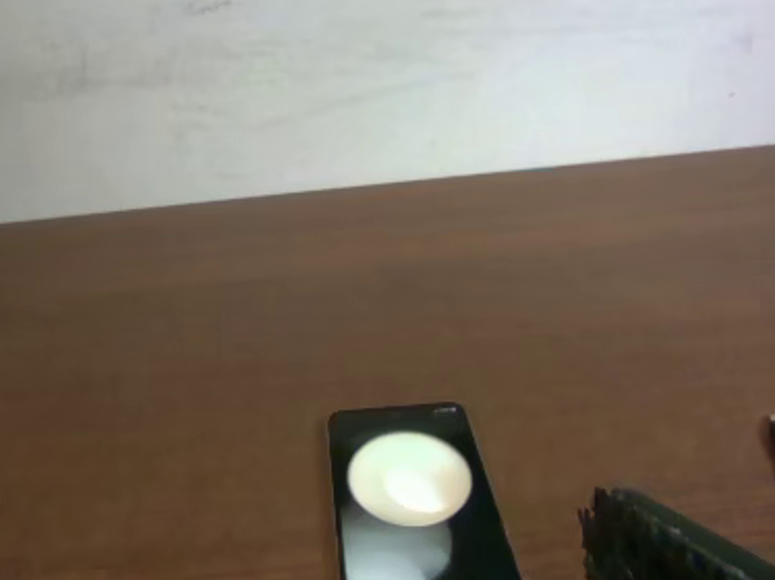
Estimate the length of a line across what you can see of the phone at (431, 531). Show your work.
True size ~ 7.0 cm
Edge pixels: (339, 539), (502, 526)
Size in pixels = sqrt((502 - 339)**2 + (539 - 526)**2) = 164 px
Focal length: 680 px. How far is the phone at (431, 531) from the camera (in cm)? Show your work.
Depth = focal length * true size / size in pixels = 680 * 7.0 / 164 = 29.0 cm
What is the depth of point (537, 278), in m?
0.460
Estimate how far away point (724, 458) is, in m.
0.309
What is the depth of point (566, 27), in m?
0.560
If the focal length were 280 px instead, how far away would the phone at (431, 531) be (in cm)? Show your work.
Depth = focal length * true size / size in pixels = 280 * 7.0 / 164 = 12.0 cm
